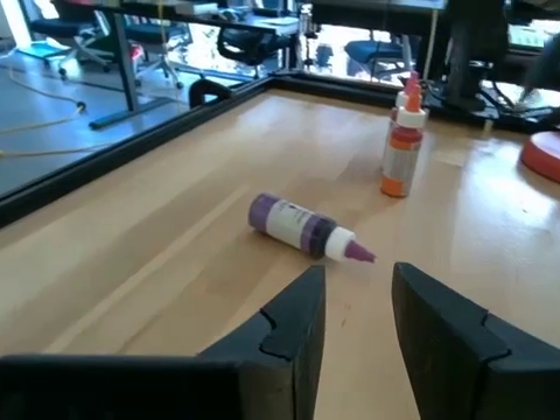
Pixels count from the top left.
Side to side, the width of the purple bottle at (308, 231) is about 34 millimetres.
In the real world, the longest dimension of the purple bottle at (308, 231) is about 118 millimetres.
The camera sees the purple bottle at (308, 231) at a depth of 318 millimetres.
